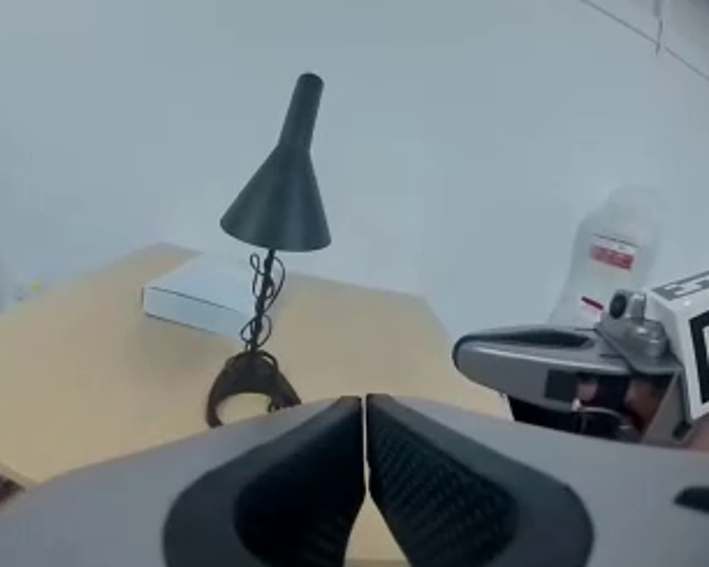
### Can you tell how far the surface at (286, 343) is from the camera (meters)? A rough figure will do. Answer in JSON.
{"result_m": 0.76}

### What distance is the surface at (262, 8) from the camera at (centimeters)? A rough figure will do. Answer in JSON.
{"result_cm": 99}

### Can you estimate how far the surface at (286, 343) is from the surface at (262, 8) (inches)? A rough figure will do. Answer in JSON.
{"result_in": 45}

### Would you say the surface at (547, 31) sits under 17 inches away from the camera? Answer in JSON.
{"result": false}

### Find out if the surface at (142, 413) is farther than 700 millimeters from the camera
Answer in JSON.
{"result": false}

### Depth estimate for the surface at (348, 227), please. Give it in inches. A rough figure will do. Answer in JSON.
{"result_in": 49}

